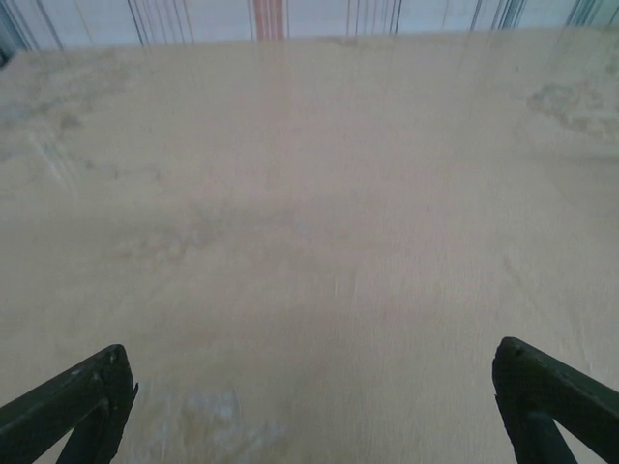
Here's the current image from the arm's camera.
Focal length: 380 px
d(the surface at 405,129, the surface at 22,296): 0.257 meters.
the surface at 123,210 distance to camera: 0.226 meters.
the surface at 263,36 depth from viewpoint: 0.413 meters.
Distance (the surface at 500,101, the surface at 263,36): 0.257 meters.
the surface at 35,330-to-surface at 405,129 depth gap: 0.102 meters.
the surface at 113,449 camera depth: 0.090 meters.
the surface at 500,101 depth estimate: 0.299 meters.
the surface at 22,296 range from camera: 0.187 meters.
